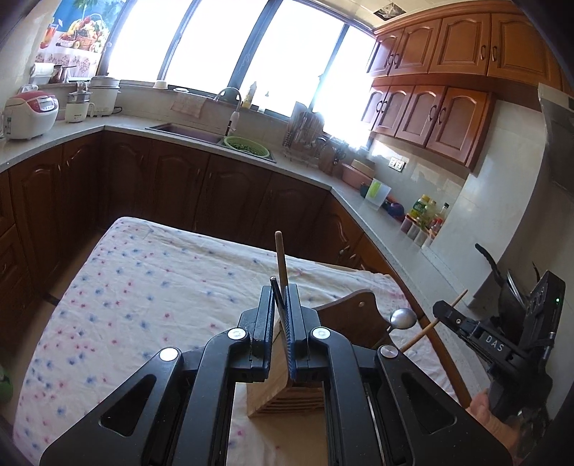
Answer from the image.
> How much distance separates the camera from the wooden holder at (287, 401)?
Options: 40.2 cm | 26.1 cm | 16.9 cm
16.9 cm
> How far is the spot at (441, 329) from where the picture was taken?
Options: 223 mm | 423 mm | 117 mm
423 mm
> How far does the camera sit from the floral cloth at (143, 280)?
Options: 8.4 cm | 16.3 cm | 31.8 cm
31.8 cm
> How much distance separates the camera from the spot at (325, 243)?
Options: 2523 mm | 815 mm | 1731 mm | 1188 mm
1188 mm
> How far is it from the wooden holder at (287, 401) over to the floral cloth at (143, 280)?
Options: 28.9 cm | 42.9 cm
28.9 cm
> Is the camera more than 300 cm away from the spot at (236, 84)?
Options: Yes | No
No
